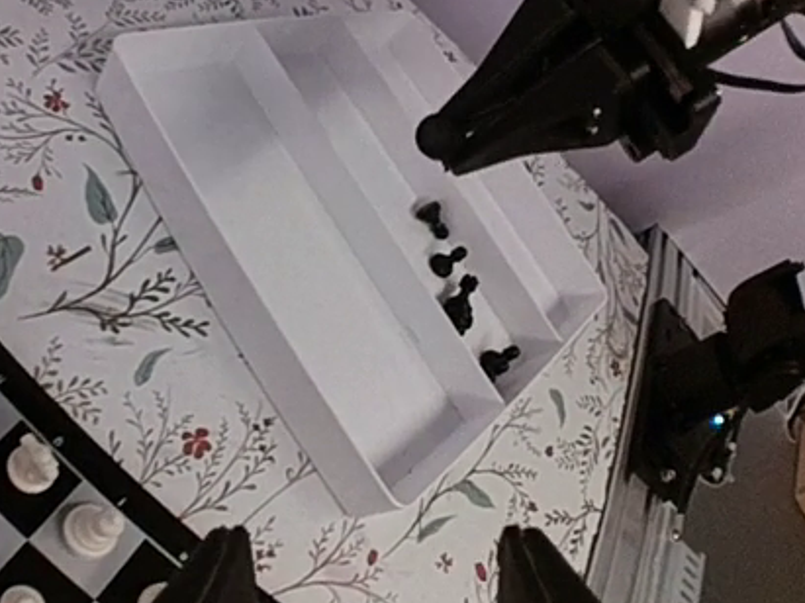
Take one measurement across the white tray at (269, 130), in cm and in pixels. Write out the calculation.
True span ~ 26.9 cm
Edge pixels: (225, 25), (489, 421)
Span in pixels = sqrt((489 - 225)**2 + (421 - 25)**2) = 476 px
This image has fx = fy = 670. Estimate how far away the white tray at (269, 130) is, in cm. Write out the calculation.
Depth = focal length * true span / span in pixels = 670 * 26.9 / 476 = 37.9 cm
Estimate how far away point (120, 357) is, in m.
0.267
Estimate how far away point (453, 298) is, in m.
0.396
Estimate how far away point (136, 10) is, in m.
0.376
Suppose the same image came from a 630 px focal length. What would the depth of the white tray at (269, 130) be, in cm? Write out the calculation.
Depth = focal length * true span / span in pixels = 630 * 26.9 / 476 = 35.6 cm
